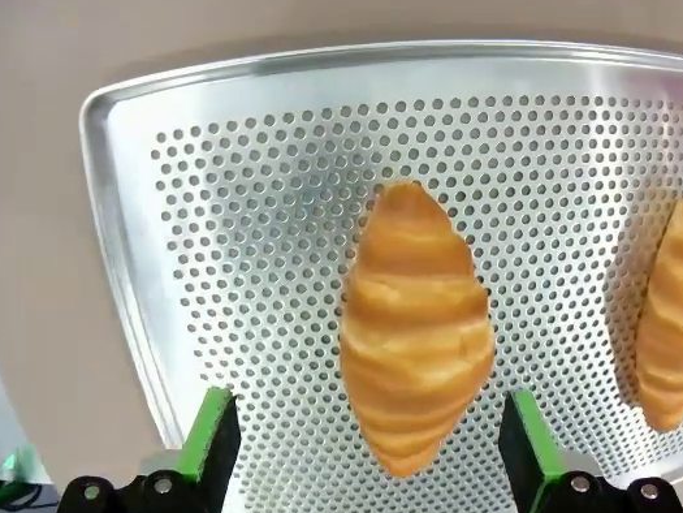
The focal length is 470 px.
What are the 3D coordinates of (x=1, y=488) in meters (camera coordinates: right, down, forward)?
(-0.391, 0.258, 0.385)

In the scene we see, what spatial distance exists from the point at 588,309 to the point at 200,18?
239mm

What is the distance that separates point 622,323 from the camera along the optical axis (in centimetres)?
23.3

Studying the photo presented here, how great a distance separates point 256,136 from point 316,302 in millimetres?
82

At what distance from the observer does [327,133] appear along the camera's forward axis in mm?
196

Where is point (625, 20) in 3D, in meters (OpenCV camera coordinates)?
(0.139, -0.119, 0.182)

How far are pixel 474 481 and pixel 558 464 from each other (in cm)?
19.7

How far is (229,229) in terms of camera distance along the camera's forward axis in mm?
207

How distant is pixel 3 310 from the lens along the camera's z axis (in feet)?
0.713

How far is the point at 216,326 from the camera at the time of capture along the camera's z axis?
22.2 centimetres

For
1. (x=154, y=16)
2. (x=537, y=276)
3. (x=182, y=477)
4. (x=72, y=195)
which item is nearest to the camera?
(x=182, y=477)

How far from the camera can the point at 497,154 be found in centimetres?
20.1

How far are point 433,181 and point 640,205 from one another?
0.116m

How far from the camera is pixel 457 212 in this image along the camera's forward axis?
0.210 meters

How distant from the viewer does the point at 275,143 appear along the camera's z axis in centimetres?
19.6

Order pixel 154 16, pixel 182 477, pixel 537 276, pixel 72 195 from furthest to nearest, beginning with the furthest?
1. pixel 537 276
2. pixel 72 195
3. pixel 154 16
4. pixel 182 477

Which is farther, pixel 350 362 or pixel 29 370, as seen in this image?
pixel 29 370

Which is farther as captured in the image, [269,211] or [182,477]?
[269,211]

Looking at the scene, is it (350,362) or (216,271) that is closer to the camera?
(350,362)

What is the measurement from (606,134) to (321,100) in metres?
0.138

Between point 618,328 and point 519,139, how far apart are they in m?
0.126

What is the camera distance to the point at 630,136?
0.199m

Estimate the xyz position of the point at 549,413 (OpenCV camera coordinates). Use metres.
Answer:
(0.123, 0.093, 0.250)
